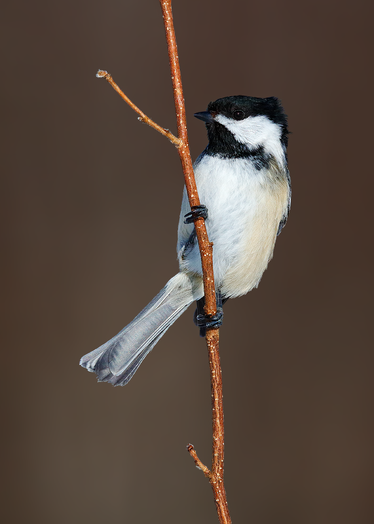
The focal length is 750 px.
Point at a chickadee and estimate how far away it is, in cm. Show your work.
Location: (229, 223)
Edges: (123, 384), (280, 105)
Apparent size = √((280 − 123)² + (384 − 105)²) = 320 px
Actual size ≈ 13.0 cm
Distance from the camera = focal length × actual size / apparent size = 750 × 13.0 / 320 = 30.5 cm
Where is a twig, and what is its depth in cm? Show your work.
Location: (137, 110)
Edges: (97, 71), (178, 146)
Apparent size = √((178 − 97)² + (146 − 71)²) = 110 px
Actual size ≈ 3.5 cm
Distance from the camera = focal length × actual size / apparent size = 750 × 3.5 / 110 = 23.9 cm
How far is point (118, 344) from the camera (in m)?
0.292
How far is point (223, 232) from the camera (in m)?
0.308
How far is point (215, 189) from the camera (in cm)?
30.0
